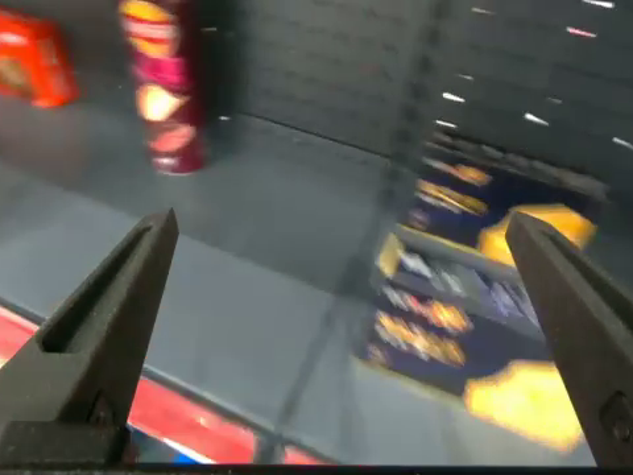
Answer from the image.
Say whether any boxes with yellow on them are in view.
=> Yes, there are dark blue boxes with yellow on them at the right.
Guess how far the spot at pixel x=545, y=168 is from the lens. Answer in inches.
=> about 15.6 inches
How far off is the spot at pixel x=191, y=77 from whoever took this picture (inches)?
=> about 16.9 inches
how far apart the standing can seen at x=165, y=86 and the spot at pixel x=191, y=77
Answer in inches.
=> about 1.2 inches
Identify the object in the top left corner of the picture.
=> It is a blurry orange-red item that looks like a small package or container.
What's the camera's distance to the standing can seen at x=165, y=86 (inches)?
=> about 16.2 inches
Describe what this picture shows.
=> A blurry view past two dark gripper fingers shows a dark grey shelf holding a tall dark red can, an orange-red item and dark blue and yellow boxes.
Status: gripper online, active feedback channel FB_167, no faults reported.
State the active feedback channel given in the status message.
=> FB_167
